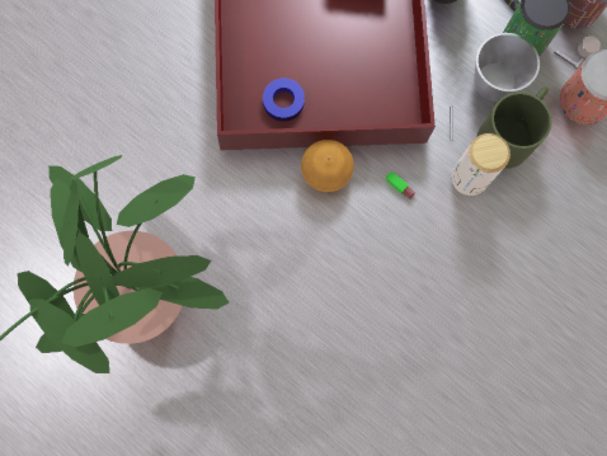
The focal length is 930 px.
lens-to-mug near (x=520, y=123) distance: 4ft
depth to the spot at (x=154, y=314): 4ft
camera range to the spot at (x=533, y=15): 4ft
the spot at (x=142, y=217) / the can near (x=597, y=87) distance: 2ft
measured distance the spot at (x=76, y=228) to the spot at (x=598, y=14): 3ft
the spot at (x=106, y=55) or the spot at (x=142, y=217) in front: The spot at (x=142, y=217)
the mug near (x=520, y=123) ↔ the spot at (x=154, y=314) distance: 2ft
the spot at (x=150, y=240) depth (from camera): 4ft
